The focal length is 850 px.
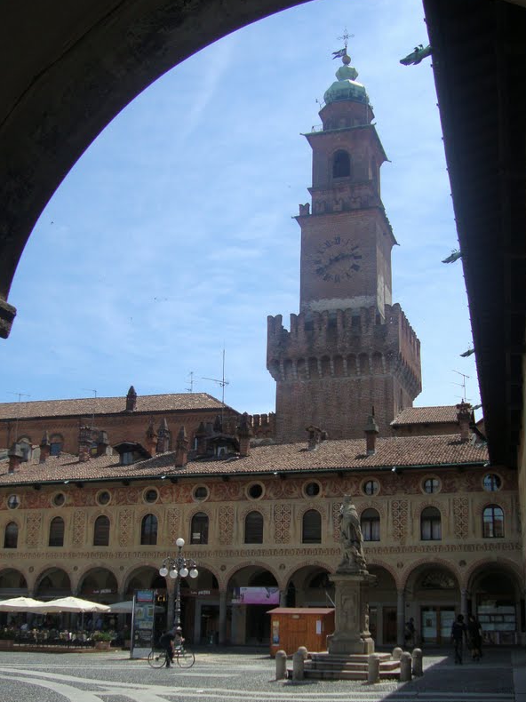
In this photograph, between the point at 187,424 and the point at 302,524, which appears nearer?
the point at 302,524

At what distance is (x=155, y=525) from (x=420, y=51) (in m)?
37.6

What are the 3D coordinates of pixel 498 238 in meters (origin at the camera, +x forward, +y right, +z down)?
(13.01, 3.58, -1.71)

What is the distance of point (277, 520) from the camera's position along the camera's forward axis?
135ft

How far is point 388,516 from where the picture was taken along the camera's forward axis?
3935 cm

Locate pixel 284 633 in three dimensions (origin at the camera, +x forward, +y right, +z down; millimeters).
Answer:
(27549, 710, 9230)

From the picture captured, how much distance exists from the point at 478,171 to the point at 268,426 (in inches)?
1951

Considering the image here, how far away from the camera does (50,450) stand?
202 feet

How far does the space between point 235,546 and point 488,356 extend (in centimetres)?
2558

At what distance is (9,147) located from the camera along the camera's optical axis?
10.5 ft

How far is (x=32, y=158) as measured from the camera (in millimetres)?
3291

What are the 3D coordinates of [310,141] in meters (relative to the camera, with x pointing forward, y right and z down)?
(68.28, 3.78, -16.52)

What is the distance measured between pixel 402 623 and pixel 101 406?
35353 mm

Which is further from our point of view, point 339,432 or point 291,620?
point 339,432

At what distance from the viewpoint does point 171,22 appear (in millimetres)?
3517

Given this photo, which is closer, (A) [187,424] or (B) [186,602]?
(B) [186,602]

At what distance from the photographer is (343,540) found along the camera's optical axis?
2400cm

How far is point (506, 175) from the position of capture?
37.1 ft

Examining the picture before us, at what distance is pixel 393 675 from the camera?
21.1m

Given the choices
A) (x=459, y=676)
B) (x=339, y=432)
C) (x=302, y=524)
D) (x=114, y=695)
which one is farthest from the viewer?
(x=339, y=432)

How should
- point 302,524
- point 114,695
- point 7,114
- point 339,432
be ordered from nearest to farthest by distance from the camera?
point 7,114 < point 114,695 < point 302,524 < point 339,432

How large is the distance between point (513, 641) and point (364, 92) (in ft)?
155

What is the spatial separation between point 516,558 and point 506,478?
11.7 feet
